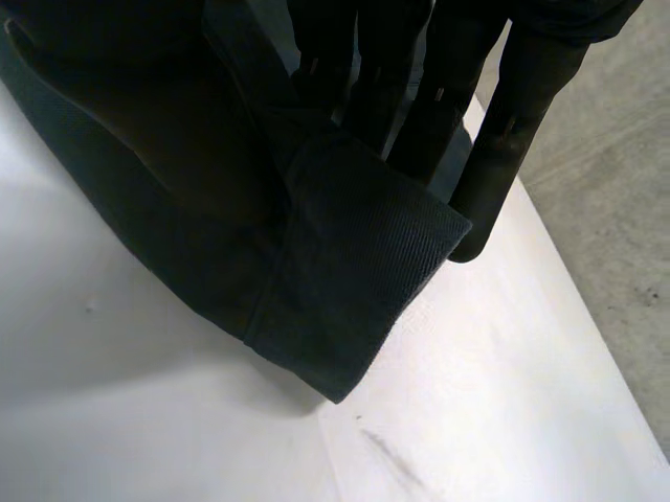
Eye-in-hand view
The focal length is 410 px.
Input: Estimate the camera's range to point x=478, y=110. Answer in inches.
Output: Roughly 26.3 in
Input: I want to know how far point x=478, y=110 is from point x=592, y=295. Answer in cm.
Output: Roughly 33.2 cm
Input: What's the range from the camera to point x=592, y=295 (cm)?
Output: Roughly 58.6 cm
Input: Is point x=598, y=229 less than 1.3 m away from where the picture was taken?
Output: Yep
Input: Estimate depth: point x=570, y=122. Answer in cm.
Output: Roughly 59.9 cm
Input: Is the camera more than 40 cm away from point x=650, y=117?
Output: Yep
